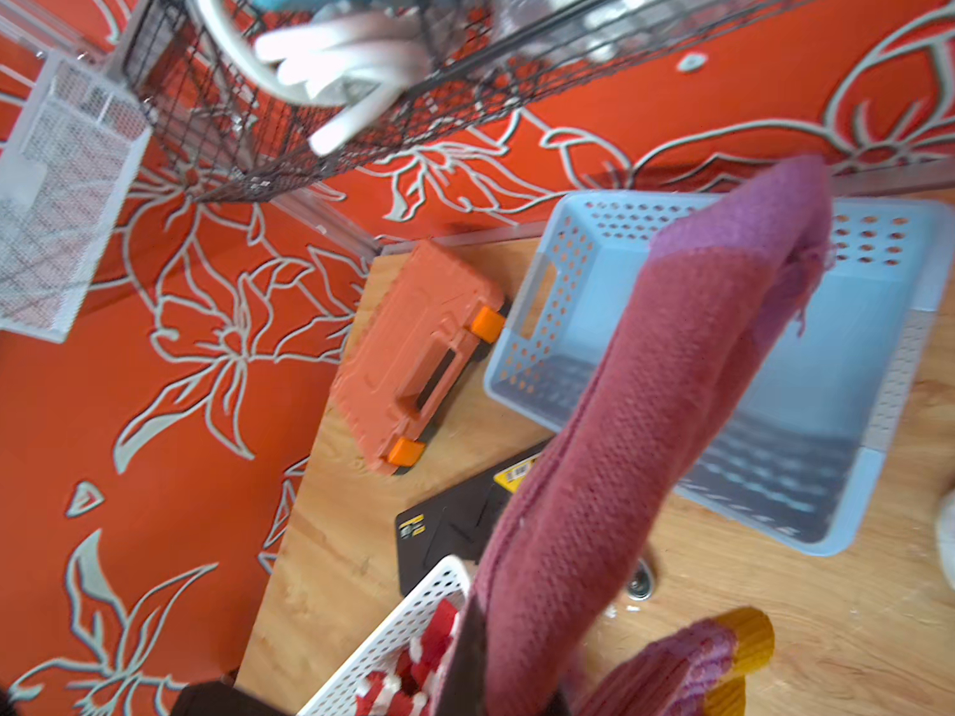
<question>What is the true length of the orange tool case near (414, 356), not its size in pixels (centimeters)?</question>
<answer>26.7 centimeters</answer>
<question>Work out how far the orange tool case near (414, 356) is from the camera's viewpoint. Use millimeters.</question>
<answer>553 millimeters</answer>
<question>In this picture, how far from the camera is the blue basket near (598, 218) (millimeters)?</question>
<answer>443 millimeters</answer>
